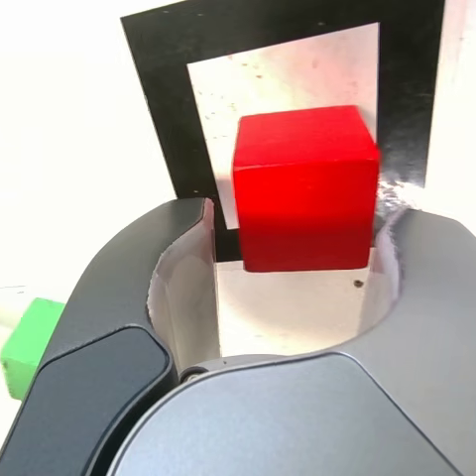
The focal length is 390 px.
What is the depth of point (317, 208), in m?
0.11
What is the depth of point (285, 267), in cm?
12.6
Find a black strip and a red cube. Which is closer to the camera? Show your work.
Black strip: at (170, 37), depth: about 12.6 cm
Red cube: at (304, 164), depth: about 10.5 cm
Comparison: 10.5 < 12.6
Closer to the camera: red cube
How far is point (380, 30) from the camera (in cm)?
11.8
